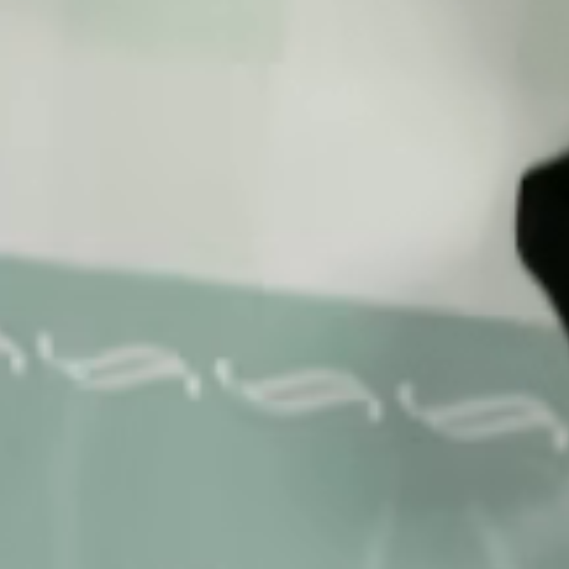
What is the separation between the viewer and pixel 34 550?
26.3cm

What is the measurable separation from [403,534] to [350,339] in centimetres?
4.5

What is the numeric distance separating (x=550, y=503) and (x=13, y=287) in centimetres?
11.8

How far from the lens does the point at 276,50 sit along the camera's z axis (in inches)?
8.79

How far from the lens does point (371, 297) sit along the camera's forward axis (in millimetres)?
238

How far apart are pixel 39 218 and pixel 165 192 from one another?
2.6 cm

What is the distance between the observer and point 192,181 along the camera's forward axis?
0.233 m

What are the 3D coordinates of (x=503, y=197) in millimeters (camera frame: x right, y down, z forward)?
(40, -16, 230)

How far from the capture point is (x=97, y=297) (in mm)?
242

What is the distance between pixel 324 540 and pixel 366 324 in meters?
0.050

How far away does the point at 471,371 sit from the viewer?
24.2cm

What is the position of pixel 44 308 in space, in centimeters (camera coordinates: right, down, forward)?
(-4.9, 0.5, 24.3)

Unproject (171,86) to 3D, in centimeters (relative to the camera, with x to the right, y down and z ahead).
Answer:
(-2.1, -3.7, 22.7)

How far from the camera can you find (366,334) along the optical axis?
0.791 feet

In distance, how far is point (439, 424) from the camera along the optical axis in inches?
9.68

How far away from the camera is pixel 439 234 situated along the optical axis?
233 millimetres

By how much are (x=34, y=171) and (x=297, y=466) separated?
0.081m
